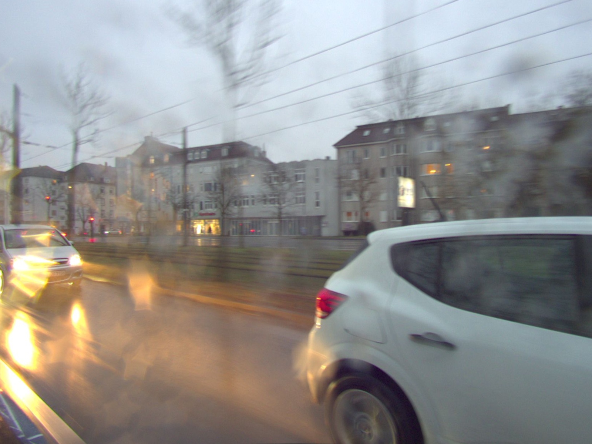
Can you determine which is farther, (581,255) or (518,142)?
(518,142)

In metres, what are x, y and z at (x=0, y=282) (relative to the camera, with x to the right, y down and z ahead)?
(-7.02, 1.38, 8.80)

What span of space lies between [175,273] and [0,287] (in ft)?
13.3

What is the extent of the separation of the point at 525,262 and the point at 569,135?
2518 centimetres

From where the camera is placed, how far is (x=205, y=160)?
69152 millimetres

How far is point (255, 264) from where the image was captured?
44.2ft

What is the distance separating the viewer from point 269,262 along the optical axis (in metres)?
14.4

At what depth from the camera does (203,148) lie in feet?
243

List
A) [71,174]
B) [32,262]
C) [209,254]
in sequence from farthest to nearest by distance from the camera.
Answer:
[209,254] > [71,174] > [32,262]

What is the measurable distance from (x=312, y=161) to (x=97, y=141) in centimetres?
4075

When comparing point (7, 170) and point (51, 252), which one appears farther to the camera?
point (7, 170)

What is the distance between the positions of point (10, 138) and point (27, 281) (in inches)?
672

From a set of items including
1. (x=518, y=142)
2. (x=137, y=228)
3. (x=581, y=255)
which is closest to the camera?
(x=581, y=255)

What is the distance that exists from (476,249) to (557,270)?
36cm

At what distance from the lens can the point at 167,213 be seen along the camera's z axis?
2895 inches

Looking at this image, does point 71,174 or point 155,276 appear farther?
point 71,174

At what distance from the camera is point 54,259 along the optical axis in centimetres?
968

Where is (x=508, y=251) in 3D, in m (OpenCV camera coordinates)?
(1.06, 0.14, 1.83)

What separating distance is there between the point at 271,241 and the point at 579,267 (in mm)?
2012

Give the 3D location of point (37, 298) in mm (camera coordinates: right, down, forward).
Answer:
(-6410, 1832, 9188)

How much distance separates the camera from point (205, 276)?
10.2 meters

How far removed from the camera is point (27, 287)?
9156 mm

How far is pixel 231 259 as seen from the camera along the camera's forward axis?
1591 cm
